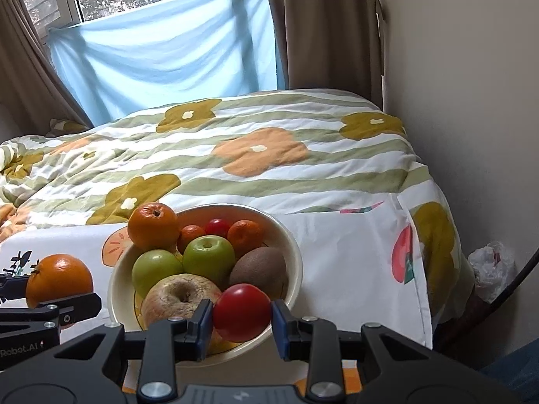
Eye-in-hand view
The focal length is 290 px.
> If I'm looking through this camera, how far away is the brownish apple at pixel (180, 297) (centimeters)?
22.8 centimeters
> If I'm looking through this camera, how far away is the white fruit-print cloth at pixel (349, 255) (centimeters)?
30.6 centimeters
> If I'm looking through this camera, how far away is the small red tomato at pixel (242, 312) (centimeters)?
13.4 centimeters
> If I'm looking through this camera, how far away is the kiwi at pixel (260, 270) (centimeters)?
26.6 centimeters
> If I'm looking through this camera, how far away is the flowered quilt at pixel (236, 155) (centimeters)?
84.5 centimeters
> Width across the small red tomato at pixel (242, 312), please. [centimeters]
3.1 centimeters
